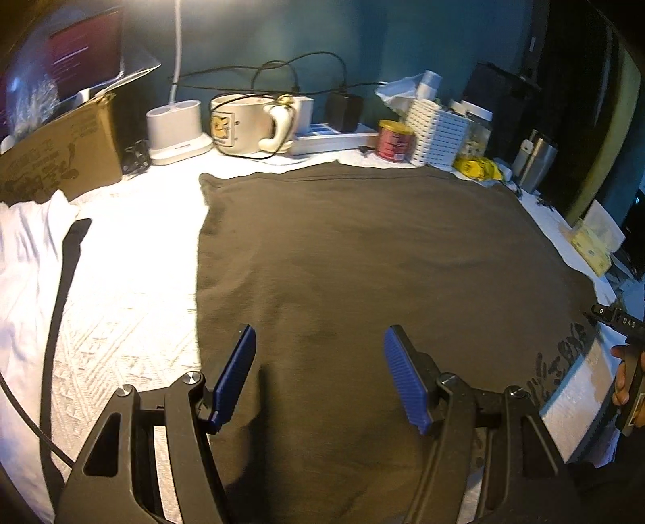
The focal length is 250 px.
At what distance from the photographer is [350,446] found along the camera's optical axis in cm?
10.8

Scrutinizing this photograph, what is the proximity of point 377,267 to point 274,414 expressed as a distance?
14.2 cm

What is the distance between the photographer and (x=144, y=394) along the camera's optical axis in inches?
2.58

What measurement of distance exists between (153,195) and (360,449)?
311 mm

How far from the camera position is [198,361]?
13.6cm

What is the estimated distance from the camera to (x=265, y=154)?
32.9cm

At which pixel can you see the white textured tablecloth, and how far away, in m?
(133, 282), 0.161 m

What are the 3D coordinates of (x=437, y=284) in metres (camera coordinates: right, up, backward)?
(0.105, -0.016, -0.205)

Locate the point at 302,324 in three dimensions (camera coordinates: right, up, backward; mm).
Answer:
(-11, -37, -156)

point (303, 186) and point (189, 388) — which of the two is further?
point (303, 186)

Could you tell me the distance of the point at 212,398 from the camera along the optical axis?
0.07 metres

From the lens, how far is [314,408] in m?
0.12

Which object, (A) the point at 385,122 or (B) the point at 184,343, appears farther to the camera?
(A) the point at 385,122

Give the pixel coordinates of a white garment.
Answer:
(24, 258)

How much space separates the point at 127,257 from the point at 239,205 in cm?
12.0

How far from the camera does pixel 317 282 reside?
0.601 feet

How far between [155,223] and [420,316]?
10.23 inches

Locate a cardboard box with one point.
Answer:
(61, 153)

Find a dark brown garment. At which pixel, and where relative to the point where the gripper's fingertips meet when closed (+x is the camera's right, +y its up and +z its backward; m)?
(363, 258), offset (0.037, 0.042, -0.082)

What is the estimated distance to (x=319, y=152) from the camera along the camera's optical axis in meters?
0.36

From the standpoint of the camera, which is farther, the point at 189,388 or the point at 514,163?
the point at 514,163
